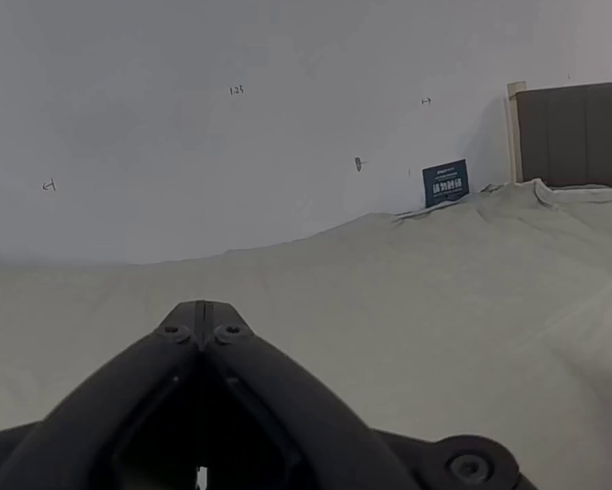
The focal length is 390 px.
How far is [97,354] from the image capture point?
608 mm

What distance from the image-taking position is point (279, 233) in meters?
1.231

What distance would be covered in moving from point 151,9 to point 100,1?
174 millimetres

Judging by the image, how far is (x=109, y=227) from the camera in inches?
44.07

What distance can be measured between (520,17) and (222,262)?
4.575 ft

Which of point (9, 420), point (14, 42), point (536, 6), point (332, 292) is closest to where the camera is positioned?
point (9, 420)

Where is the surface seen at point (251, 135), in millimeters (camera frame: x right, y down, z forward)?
(-159, -325, 1127)

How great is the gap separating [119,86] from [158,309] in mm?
692

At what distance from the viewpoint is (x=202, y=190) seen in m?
1.143

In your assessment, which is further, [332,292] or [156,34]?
[156,34]

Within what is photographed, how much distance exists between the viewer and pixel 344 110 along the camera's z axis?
3.823ft

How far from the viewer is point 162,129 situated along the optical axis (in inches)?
41.93

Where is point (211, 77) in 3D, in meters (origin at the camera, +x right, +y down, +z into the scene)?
(-0.272, -0.493, 1.050)

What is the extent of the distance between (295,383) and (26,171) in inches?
51.29

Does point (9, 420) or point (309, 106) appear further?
point (309, 106)

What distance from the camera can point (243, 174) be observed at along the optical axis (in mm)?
1155

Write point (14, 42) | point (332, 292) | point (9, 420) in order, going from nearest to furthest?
point (9, 420) → point (332, 292) → point (14, 42)

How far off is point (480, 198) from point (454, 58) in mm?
480

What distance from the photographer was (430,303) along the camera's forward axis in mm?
696

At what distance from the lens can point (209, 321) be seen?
0.103 meters

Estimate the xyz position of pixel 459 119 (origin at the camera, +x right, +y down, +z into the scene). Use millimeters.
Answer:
(547, -395, 1260)

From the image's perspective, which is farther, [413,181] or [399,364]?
[413,181]

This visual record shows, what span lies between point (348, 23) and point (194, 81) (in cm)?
52.5
